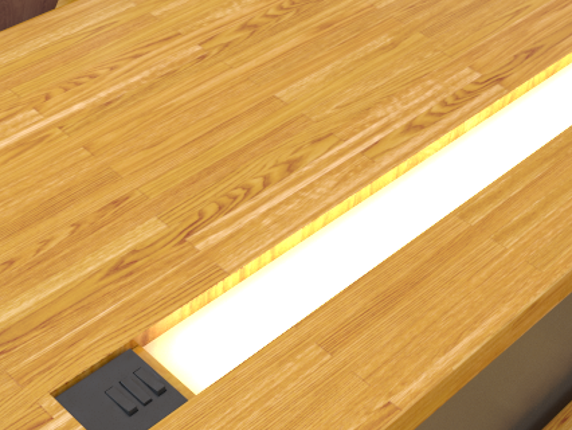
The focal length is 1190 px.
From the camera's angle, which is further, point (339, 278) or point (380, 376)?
point (339, 278)

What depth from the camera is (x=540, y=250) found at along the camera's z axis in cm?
131

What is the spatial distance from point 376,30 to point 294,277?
47 cm

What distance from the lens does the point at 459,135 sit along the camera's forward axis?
1.48 meters

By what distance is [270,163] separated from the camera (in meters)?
1.39

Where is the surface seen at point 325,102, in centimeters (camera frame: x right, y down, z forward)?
(5, -14, 148)

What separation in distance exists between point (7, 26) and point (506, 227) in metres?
0.81

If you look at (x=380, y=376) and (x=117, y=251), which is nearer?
(x=380, y=376)

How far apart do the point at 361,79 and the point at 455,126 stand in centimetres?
14

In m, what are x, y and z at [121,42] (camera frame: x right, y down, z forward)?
(-0.21, -0.22, 1.54)

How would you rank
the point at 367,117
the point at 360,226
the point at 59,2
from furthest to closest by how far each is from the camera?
the point at 59,2
the point at 367,117
the point at 360,226

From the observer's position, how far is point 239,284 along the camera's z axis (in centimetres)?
127

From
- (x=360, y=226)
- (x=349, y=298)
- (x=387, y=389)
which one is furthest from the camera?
(x=360, y=226)

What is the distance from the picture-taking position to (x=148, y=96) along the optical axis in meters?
1.46

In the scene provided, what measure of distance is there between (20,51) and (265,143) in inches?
13.8

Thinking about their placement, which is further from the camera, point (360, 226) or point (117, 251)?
point (360, 226)

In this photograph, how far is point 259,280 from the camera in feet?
4.19

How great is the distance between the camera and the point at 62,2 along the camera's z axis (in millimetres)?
2691

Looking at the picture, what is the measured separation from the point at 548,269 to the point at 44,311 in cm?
53

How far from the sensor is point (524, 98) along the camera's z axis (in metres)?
1.55

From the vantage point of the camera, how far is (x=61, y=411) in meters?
1.11

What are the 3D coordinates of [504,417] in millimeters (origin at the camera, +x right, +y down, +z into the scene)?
(258, 237, 1427)

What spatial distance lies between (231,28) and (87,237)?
17.1 inches
